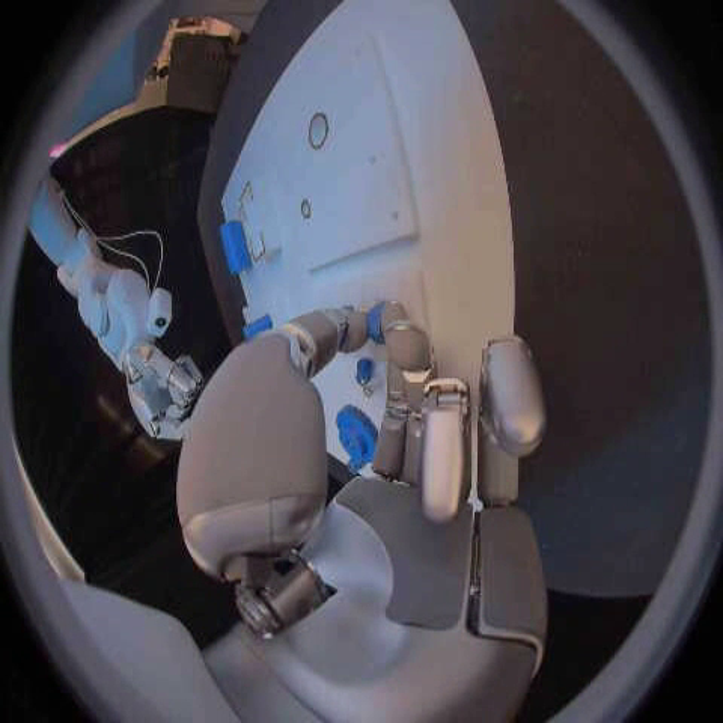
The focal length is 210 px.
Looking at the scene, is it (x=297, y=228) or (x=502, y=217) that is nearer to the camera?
(x=502, y=217)

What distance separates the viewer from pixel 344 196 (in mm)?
125

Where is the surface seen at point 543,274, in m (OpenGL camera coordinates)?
(0.093, 0.036, -0.080)

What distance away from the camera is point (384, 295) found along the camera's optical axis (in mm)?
139

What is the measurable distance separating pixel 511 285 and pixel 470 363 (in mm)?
47

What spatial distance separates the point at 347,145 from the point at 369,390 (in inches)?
6.00

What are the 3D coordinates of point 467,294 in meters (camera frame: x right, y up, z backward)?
(0.060, 0.032, -0.109)

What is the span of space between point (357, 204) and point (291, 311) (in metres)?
0.14

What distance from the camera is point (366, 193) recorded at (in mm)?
115

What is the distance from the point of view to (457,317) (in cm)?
11.8

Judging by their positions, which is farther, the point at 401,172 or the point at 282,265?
the point at 282,265

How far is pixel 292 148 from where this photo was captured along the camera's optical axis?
0.447 feet

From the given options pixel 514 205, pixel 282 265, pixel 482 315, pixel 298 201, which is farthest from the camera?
pixel 282 265

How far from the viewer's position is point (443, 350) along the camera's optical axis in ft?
0.43

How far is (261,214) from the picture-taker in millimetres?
184

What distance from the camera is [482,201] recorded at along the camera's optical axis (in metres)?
0.09

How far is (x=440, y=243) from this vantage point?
10.7 cm

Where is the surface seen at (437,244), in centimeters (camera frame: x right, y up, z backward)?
(4.2, 5.5, -10.9)

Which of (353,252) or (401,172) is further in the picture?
(353,252)

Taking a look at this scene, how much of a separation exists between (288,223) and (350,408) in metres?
0.17

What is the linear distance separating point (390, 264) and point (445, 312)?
1.71 inches

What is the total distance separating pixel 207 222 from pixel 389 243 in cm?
56.1

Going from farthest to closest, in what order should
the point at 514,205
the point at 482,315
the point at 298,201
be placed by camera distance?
1. the point at 298,201
2. the point at 482,315
3. the point at 514,205
